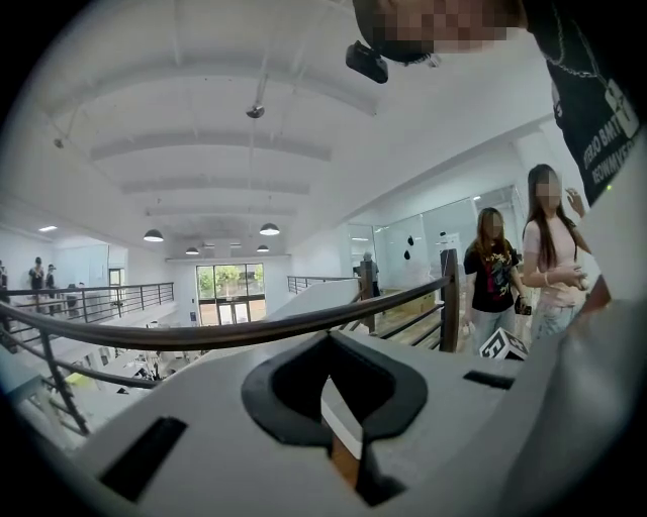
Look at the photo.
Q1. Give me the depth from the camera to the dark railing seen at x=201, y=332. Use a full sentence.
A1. The distance between the lens and the dark railing seen at x=201, y=332 is 405mm.

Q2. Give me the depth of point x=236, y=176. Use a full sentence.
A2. The distance between the lens and point x=236, y=176 is 3540mm.

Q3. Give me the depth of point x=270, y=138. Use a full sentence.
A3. The distance between the lens and point x=270, y=138 is 2579mm.

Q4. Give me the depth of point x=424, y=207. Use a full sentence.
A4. The distance between the lens and point x=424, y=207 is 3286mm.

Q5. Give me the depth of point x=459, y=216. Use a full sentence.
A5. The distance between the lens and point x=459, y=216 is 2644mm.

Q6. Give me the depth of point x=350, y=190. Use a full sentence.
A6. The distance between the lens and point x=350, y=190 is 2788mm.

